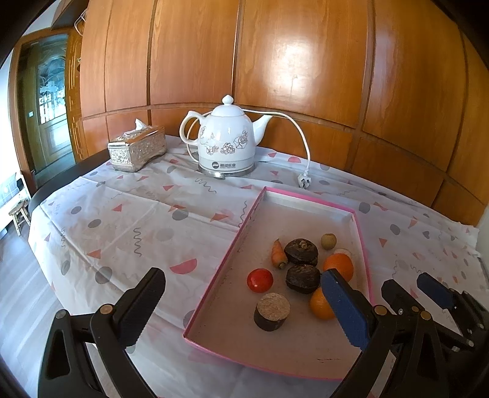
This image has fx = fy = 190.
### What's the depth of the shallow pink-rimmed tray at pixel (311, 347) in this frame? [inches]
5.9 in

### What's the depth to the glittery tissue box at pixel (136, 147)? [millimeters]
440 mm

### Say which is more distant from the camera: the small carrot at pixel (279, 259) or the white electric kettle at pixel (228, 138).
The white electric kettle

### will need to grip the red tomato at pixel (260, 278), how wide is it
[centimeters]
2.9 cm

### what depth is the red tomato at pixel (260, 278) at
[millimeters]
198 mm

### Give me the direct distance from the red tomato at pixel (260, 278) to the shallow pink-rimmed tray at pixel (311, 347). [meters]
0.098 m

